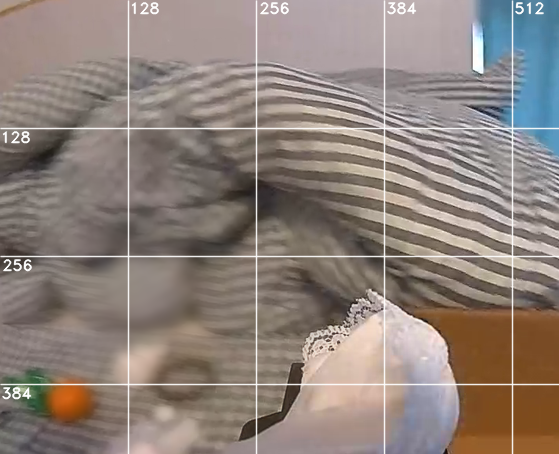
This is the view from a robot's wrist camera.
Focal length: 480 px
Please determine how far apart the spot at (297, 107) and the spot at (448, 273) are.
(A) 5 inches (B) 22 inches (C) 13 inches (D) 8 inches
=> (D)
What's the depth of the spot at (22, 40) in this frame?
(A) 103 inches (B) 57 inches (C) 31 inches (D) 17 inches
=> (B)
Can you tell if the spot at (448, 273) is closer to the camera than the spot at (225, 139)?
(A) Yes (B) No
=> (A)
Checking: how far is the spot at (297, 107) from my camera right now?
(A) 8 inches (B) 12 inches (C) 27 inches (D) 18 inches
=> (D)
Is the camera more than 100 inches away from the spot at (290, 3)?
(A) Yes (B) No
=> (B)
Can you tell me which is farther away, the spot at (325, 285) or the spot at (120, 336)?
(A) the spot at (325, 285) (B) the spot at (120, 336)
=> (B)
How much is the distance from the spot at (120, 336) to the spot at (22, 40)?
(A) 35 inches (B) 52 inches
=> (B)
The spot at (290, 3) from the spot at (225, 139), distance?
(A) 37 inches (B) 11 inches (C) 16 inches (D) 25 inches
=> (A)
